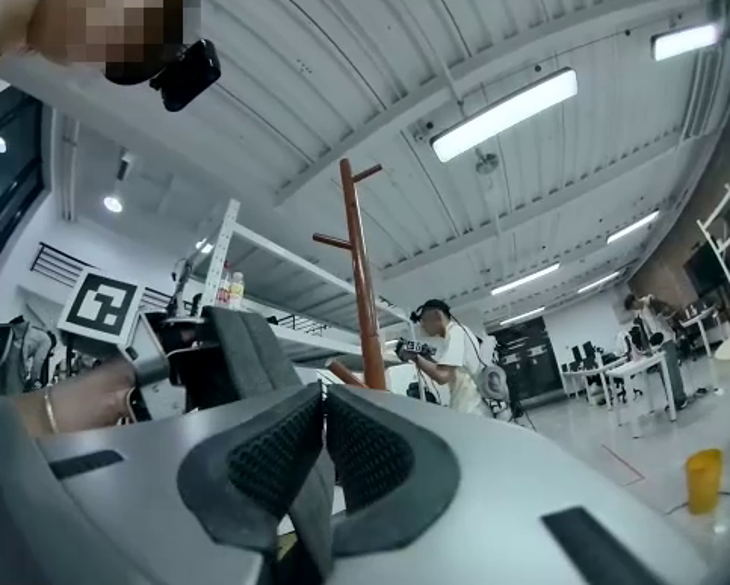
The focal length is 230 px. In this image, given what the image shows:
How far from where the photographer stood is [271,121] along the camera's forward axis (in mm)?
1307

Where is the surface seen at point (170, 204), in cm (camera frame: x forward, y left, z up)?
(260.1, 302.4, 134.3)

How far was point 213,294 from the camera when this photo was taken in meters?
0.707

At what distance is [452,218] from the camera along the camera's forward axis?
2575 millimetres

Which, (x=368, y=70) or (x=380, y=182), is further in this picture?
(x=380, y=182)

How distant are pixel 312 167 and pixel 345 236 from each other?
1057 mm

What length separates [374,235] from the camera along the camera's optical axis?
2.694 meters

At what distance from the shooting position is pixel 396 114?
128.0 centimetres

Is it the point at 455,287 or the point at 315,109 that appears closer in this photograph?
the point at 315,109

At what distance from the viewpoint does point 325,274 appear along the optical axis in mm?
1357

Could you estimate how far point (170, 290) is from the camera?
4259mm

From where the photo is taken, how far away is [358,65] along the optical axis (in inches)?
42.78

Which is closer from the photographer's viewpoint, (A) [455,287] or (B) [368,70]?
(B) [368,70]

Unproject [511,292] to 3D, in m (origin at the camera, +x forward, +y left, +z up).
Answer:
(4.599, -3.117, -0.050)

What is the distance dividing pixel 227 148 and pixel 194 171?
0.331 m

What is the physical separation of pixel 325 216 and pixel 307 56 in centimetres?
150.4

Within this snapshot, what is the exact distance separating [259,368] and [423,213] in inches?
101.25
